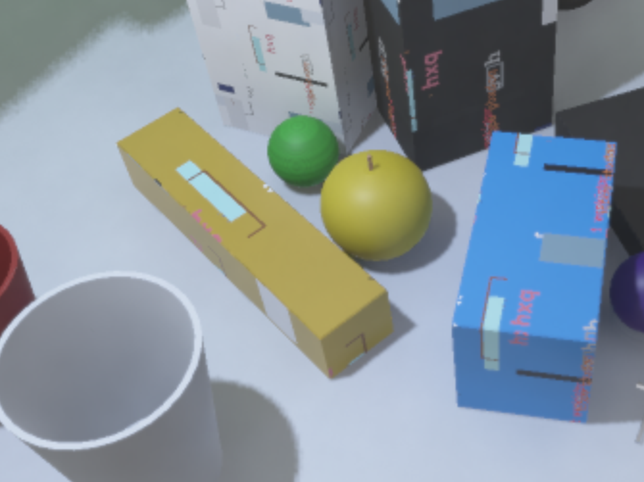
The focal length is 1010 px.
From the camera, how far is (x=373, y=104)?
0.66 m

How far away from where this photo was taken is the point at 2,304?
491mm

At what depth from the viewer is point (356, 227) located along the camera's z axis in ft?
1.78

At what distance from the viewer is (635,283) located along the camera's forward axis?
495 mm

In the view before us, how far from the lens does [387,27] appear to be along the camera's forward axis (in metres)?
0.56

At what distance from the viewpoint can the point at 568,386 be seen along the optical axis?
470 millimetres

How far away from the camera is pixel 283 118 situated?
63.6 cm

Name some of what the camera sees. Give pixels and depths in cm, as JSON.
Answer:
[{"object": "box", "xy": [258, 242], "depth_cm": 54.9}, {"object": "ball", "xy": [302, 150], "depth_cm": 59.2}, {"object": "cup", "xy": [110, 383], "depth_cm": 50.6}]
